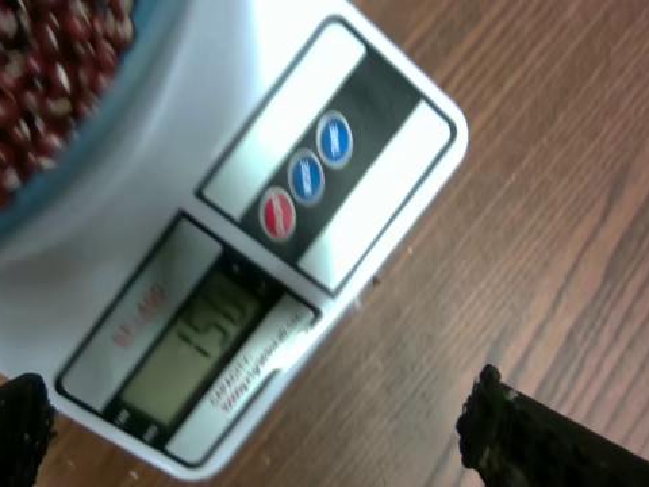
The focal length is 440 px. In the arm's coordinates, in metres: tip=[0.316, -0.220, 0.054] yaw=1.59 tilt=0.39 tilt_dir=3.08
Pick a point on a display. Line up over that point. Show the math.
Display: pixel (218, 313)
Where the gripper would land: (259, 341)
Gap right in the image ≈ -0.013 m
Gap up in the image ≈ 0.009 m
Image right, in the arm's axes = (cos(yaw), sin(yaw)) = (cos(1.59), sin(1.59)) = (-0.019, 1.000)
Image up, in the arm's axes = (-sin(yaw), cos(yaw)) = (-1.000, -0.019)
Move = gap right × image right + gap up × image up = -0.013 × (-0.019, 1.000) + 0.009 × (-1.000, -0.019) = (-0.009, -0.013) m
New position = tip + move = (0.316, -0.220) + (-0.009, -0.013) = (0.307, -0.233) m
Distance to move = √((-0.009)² + (-0.013)²) = 0.016 m
Lined up before moving (within 0.02 m)? 0.016 < 0.02, so yes
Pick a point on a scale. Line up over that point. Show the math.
Scale: pixel (166, 292)
Where the gripper would land: (259, 341)
Gap right in the image ≈ -0.028 m
Gap up in the image ≈ 0.017 m
Image right, in the arm's axes = (cos(yaw), sin(yaw)) = (cos(1.59), sin(1.59)) = (-0.019, 1.000)
Image up, in the arm's axes = (-sin(yaw), cos(yaw)) = (-1.000, -0.019)
Move = gap right × image right + gap up × image up = -0.028 × (-0.019, 1.000) + 0.017 × (-1.000, -0.019) = (-0.016, -0.028) m
New position = tip + move = (0.316, -0.220) + (-0.016, -0.028) = (0.300, -0.248) m
Distance to move = √((-0.016)² + (-0.028)²) = 0.032 m
Lined up before moving (within 0.02 m)? 0.032 ≥ 0.02, so no
